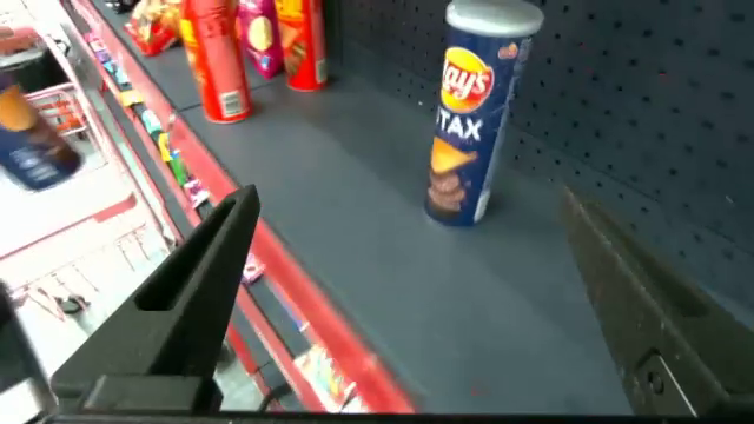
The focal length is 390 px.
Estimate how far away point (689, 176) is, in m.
0.35
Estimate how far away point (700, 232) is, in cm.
35.8
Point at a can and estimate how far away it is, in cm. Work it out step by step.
Location: (308, 53)
Endpoints: (283, 46), (324, 43)
Apparent span = √((324 − 283)² + (46 − 43)²) = 41 px
Real span ≈ 6.0 cm
Distance = focal length × real span / apparent span = 390 × 6.0 / 41 = 57.1 cm
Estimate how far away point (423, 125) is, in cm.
55.9
